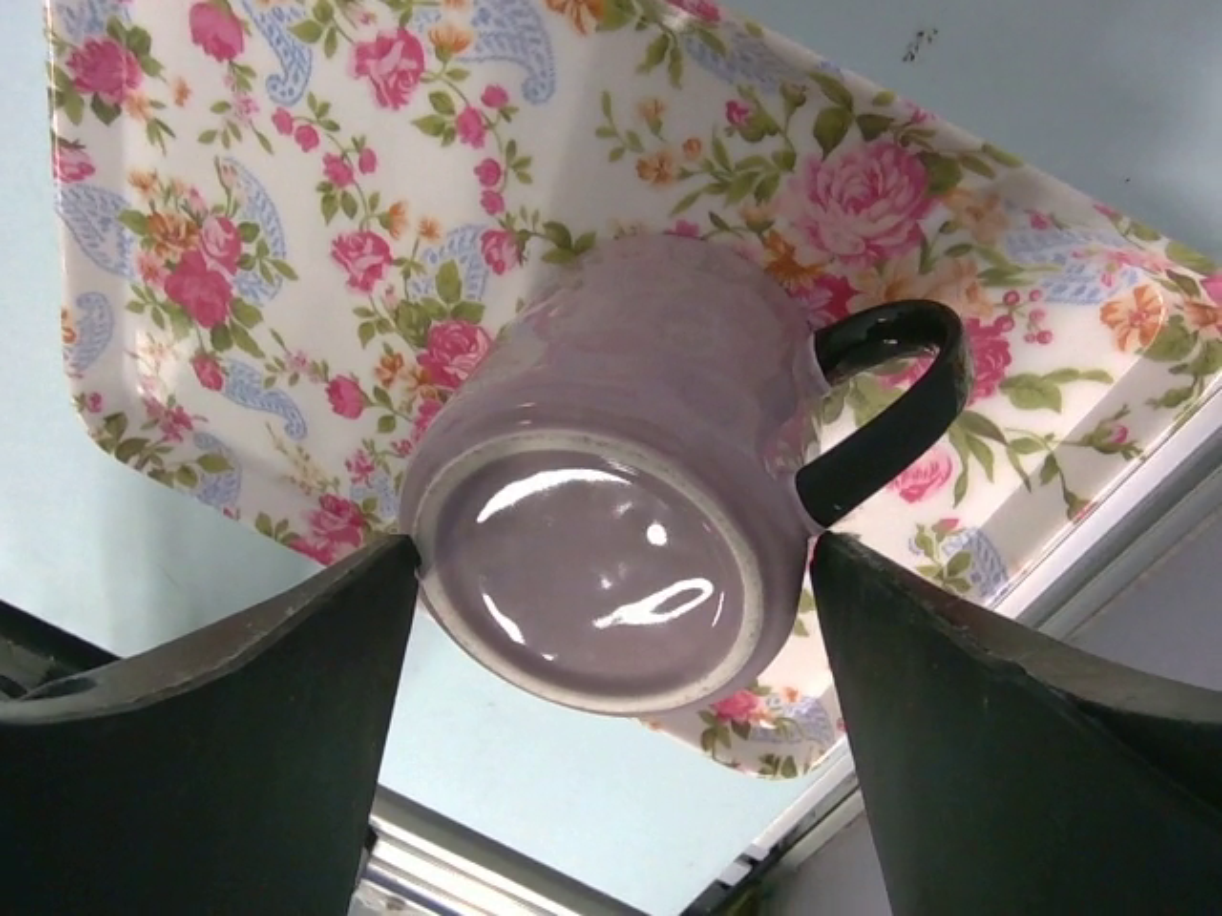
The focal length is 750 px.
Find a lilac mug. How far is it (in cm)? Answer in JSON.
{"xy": [611, 516], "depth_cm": 13.2}
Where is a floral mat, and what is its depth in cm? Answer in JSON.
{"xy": [228, 229], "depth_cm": 22.4}
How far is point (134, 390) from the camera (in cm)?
26.9
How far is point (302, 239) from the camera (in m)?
0.219
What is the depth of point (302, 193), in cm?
21.1
